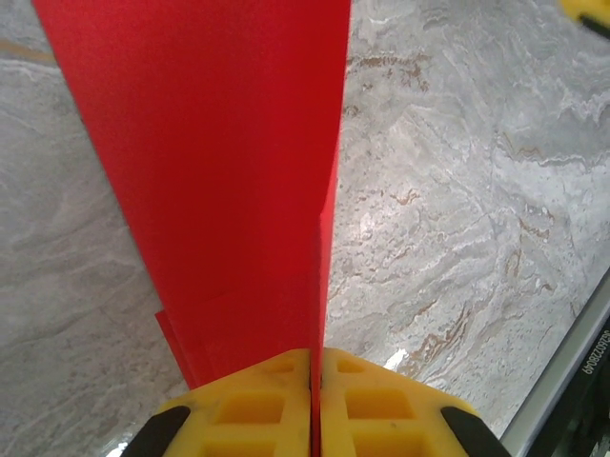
Query: farther from camera: the paper at (219, 171) than the point at (539, 129)?
Result: no
Query: How distant is the paper at (219, 171) from the point at (431, 152)? Roughly is fine.
Result: about 4 in
Query: In this picture, how far from the camera is the point at (431, 152)? Roughly is fine.
Result: about 6 in
